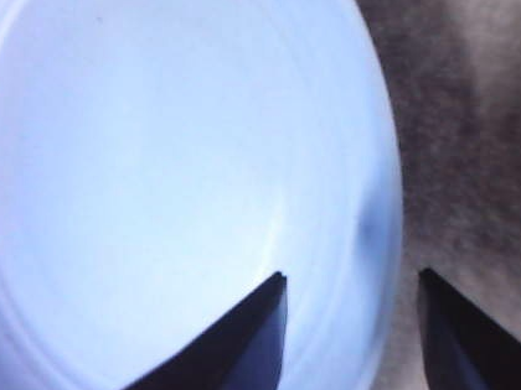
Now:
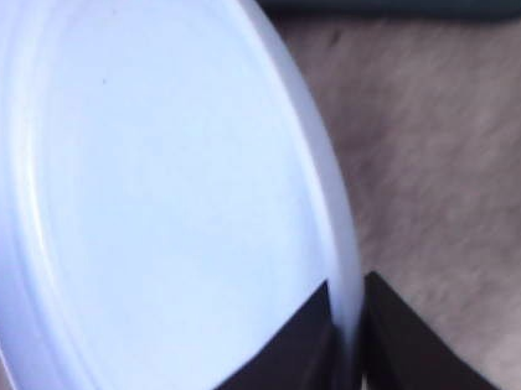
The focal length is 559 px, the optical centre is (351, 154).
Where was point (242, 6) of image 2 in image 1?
moved
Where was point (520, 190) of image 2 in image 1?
out of view
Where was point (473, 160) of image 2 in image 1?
out of view
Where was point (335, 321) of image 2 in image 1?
on the gripper
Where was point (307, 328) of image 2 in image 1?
on the gripper
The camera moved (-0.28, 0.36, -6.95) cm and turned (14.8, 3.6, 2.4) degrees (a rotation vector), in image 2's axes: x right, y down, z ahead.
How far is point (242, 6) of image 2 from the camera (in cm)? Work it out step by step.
Match in image 1: it moved, so can't triangulate
Estimated depth ≈ 9.3 cm
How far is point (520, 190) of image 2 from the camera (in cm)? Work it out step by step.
Match in image 1: out of view, so can't triangulate
Estimated depth ≈ 19.0 cm
